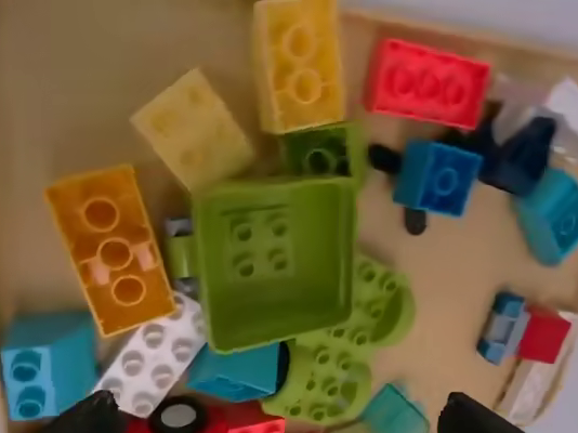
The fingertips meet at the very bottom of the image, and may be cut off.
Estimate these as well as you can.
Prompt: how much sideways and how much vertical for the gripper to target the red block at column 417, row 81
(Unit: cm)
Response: Right: 6.9cm, up: 6.2cm.

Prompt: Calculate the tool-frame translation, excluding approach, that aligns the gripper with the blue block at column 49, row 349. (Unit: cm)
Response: Left: 9.1cm, down: 3.1cm.

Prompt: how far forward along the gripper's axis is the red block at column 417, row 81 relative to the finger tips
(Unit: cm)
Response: 15.6cm.

